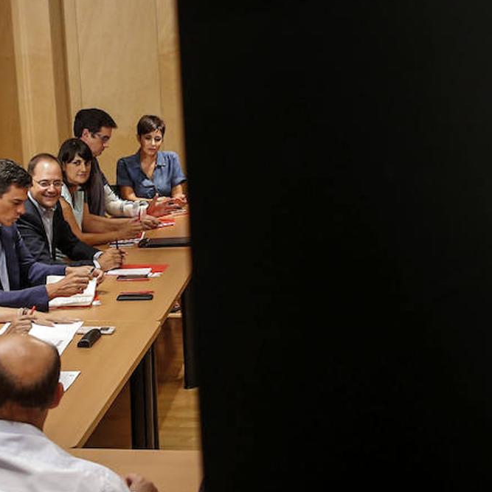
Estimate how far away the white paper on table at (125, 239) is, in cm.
587.5
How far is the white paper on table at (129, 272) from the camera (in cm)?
490.2
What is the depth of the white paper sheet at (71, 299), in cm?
432.0
